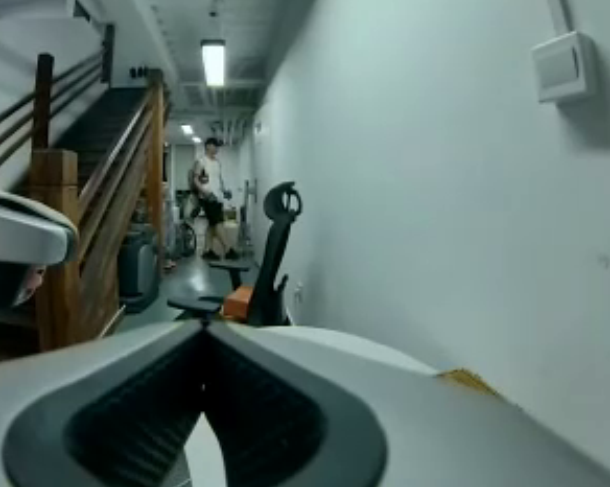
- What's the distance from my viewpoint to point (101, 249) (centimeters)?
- About 179 centimeters from the camera.
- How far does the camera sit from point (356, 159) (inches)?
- 49 inches, roughly.
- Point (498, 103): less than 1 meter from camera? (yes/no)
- yes
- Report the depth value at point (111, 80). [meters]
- I'd estimate 4.34 meters.
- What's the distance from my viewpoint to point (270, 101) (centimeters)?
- Close to 313 centimeters.
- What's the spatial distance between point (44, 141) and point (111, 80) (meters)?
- They're about 2.56 meters apart.
